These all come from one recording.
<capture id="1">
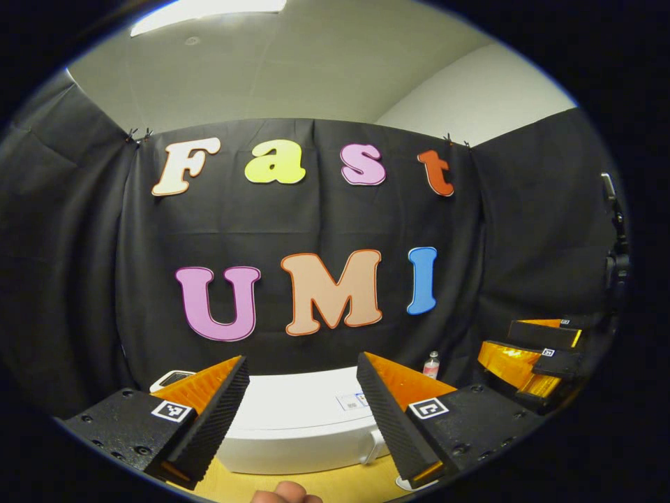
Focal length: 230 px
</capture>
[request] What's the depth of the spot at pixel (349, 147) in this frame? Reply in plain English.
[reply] It's 867 mm away.
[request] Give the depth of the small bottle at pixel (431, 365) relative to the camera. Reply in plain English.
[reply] Looks like 631 mm.
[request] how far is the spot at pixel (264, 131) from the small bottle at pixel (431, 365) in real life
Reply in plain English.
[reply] Best guess: 1222 mm.
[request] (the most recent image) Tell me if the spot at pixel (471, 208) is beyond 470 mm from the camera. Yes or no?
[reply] Yes.
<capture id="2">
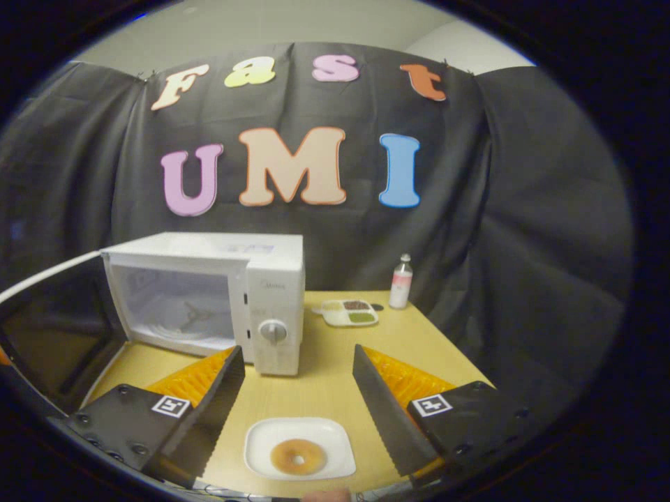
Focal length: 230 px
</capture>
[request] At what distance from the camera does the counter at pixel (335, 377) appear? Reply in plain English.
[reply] I'd say 385 mm.
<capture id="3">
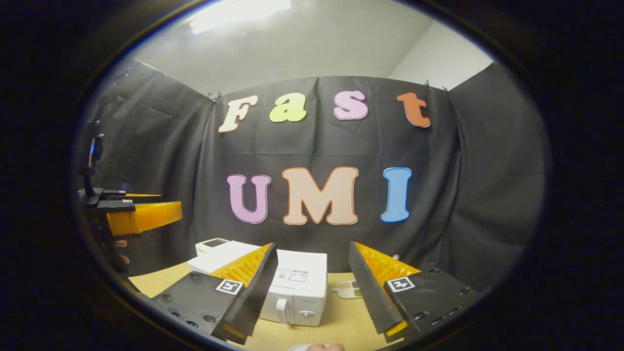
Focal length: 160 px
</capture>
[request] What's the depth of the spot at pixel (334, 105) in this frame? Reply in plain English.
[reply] Approximately 782 mm.
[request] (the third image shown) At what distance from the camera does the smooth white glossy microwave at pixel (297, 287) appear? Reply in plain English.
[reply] Around 314 mm.
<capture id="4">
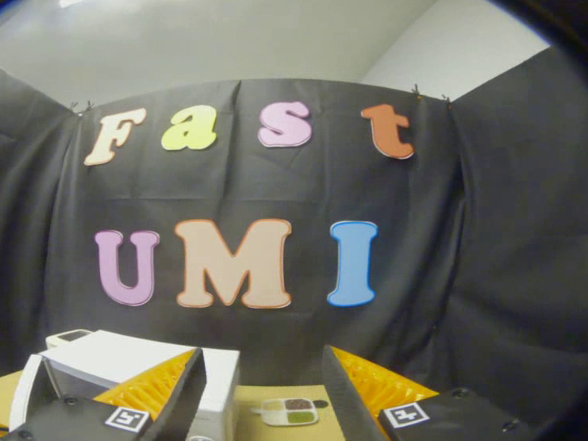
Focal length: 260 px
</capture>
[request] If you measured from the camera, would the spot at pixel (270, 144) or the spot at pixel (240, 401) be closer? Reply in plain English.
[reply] The spot at pixel (240, 401) is nearer.
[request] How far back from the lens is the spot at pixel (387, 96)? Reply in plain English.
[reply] About 898 mm from the camera.
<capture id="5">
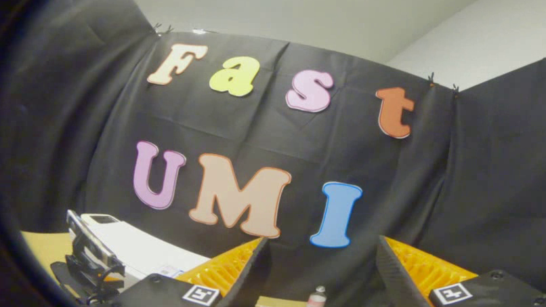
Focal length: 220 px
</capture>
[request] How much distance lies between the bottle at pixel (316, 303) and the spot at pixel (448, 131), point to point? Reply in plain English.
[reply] I'd say 1026 mm.
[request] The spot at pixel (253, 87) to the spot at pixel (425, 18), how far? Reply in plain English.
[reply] Roughly 1496 mm.
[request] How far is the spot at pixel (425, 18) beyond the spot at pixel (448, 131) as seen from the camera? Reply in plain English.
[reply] Looks like 298 mm.
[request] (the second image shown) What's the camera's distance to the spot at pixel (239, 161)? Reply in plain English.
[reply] It's 659 mm away.
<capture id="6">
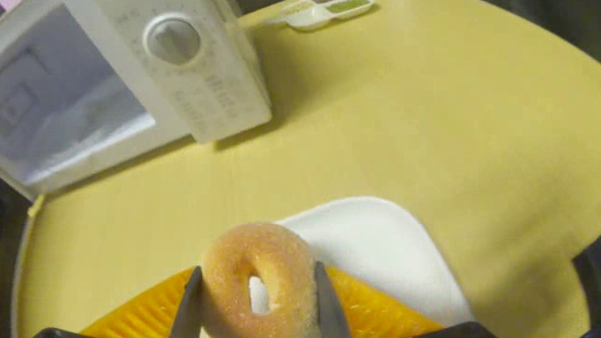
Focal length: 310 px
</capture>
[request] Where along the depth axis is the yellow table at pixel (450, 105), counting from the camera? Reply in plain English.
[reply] About 255 mm.
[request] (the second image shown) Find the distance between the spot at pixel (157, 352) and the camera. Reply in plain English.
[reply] 330 mm.
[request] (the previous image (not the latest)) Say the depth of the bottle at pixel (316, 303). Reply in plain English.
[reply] Its depth is about 623 mm.
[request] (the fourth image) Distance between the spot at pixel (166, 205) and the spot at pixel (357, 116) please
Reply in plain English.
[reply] Around 790 mm, point to point.
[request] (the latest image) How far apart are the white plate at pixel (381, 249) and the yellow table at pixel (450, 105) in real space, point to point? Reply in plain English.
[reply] The distance is about 171 mm.
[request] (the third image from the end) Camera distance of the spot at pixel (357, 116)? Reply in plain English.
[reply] Looks like 896 mm.
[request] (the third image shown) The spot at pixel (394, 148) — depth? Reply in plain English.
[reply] Approximately 736 mm.
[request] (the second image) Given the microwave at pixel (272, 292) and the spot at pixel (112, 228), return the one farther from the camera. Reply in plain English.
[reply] My answer is the spot at pixel (112, 228).
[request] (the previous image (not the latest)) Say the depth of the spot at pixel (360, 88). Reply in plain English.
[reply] About 891 mm from the camera.
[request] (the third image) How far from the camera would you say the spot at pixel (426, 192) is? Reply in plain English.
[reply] Its depth is about 691 mm.
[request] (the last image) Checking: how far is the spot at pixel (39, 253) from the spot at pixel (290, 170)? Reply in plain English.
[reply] Just about 363 mm.
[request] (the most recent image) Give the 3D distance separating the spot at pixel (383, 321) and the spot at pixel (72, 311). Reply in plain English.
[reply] Roughly 296 mm.
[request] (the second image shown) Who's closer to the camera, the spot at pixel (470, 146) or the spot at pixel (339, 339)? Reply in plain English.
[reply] The spot at pixel (339, 339), I think.
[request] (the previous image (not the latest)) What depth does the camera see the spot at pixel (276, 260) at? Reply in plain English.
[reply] That's 811 mm.
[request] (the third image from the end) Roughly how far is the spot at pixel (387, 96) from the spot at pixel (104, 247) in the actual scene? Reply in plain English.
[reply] Looks like 1259 mm.
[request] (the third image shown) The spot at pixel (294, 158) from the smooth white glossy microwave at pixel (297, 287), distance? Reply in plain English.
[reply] Best guess: 625 mm.
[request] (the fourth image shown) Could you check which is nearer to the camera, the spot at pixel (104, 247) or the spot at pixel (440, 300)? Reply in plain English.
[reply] The spot at pixel (104, 247) is closer.
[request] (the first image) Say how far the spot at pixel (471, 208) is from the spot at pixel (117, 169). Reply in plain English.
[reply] ~1614 mm
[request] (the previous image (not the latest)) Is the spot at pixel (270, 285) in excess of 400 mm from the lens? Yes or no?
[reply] Yes.
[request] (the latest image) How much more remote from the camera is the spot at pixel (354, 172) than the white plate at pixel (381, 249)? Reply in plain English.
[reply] Around 53 mm, I think.
